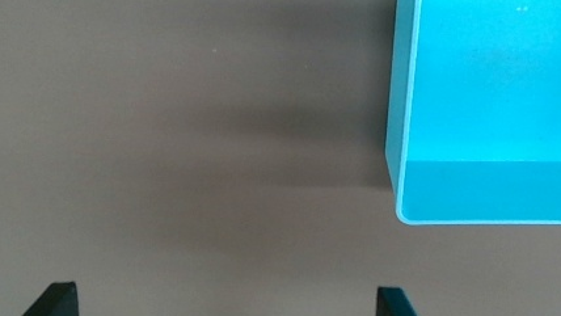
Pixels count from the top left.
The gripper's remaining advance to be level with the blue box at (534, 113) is 0.330 meters.
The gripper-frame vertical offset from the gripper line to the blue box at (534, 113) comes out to 0.023 meters up.
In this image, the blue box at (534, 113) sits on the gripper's right.
